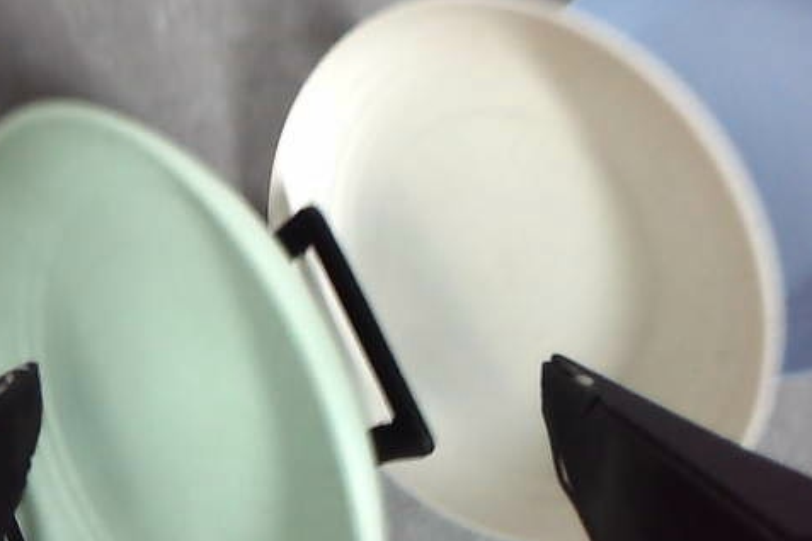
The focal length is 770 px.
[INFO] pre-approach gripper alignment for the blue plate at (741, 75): right: 19.8cm, then up: 1.5cm
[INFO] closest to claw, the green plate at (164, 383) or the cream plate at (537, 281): the green plate
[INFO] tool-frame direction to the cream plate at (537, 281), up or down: down
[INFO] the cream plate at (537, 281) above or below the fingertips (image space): above
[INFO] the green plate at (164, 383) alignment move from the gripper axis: left: 3.9cm, then down: 5.5cm
